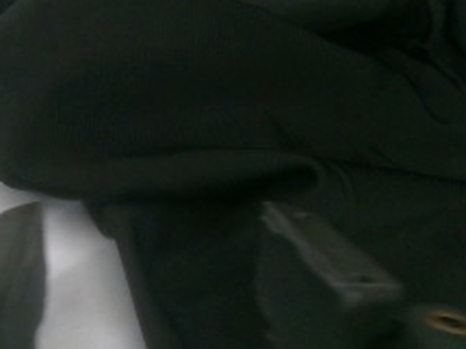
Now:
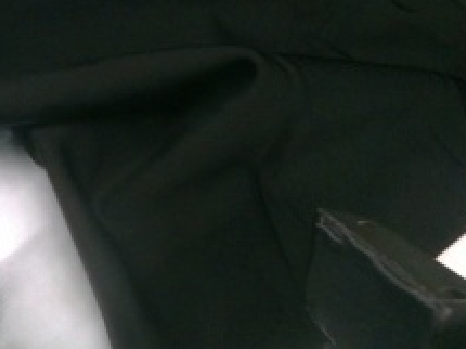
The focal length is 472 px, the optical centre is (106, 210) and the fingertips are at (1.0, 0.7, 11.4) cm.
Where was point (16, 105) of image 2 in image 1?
[97, 183]
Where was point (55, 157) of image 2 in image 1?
[126, 234]
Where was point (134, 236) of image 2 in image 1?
[189, 314]
